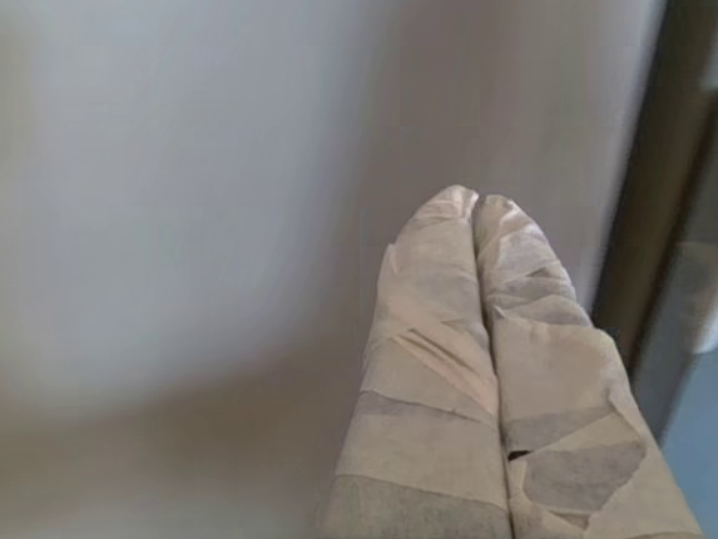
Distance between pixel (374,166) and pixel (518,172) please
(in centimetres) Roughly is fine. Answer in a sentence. Between pixel (374,166) and pixel (518,172), the distance is 11 centimetres.
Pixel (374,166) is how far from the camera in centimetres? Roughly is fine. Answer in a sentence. Pixel (374,166) sits 50 centimetres from the camera.
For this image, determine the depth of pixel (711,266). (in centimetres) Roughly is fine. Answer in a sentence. In camera coordinates, pixel (711,266) has a depth of 54 centimetres.
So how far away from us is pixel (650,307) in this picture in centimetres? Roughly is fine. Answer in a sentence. The distance between the lens and pixel (650,307) is 61 centimetres.
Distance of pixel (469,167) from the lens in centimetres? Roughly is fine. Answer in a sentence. The picture puts pixel (469,167) at a depth of 53 centimetres.
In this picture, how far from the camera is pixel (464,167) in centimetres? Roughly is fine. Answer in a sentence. Pixel (464,167) appears at a camera distance of 52 centimetres.
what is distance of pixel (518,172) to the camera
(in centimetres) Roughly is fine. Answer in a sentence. Along the camera's viewing axis, pixel (518,172) is 54 centimetres out.
